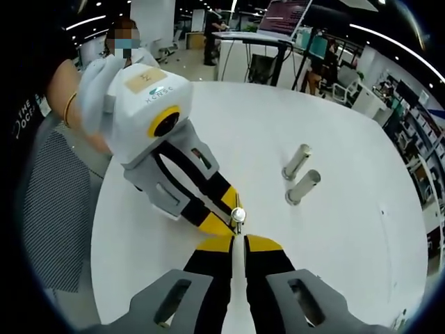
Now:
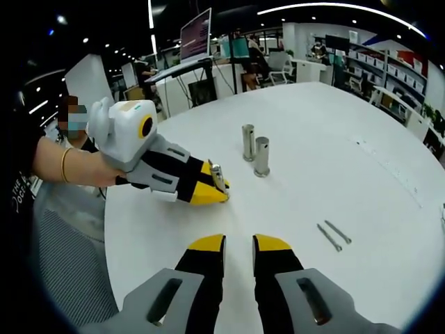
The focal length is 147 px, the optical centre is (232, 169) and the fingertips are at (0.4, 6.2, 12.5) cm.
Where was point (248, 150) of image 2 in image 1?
[292, 168]
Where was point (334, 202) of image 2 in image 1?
[336, 262]
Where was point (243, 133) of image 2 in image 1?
[297, 153]
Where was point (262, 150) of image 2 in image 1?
[308, 185]
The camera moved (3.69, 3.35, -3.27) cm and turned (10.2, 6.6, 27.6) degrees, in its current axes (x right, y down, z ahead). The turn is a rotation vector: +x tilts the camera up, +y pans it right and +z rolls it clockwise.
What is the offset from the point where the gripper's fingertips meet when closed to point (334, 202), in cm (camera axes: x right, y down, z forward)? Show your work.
In image 1: (336, 262)
Lens distortion: too large to triangulate
Depth ≈ 18.0 cm
Right of the camera ≈ 15.4 cm
Down from the camera ≈ 4.9 cm
Offset = (right, down, depth) - fingertips = (15.4, 4.9, 18.0) - (0.4, 6.2, 12.5) = (15.0, -1.3, 5.5) cm
Between the fingers? no
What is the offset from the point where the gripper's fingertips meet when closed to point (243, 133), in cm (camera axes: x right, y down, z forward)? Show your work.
In image 1: (297, 153)
Lens distortion: too large to triangulate
Depth ≈ 23.4 cm
Right of the camera ≈ 1.9 cm
Down from the camera ≈ -5.8 cm
Offset = (right, down, depth) - fingertips = (1.9, -5.8, 23.4) - (0.4, 6.2, 12.5) = (1.5, -12.0, 10.9) cm
Between the fingers? no
